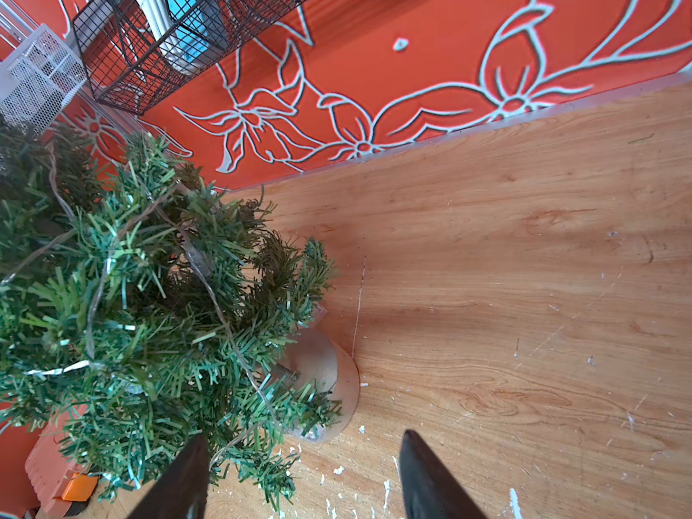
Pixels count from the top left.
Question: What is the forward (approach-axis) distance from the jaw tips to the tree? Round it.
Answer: 9 cm

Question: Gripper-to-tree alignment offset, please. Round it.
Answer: Left by 9 cm and up by 0 cm

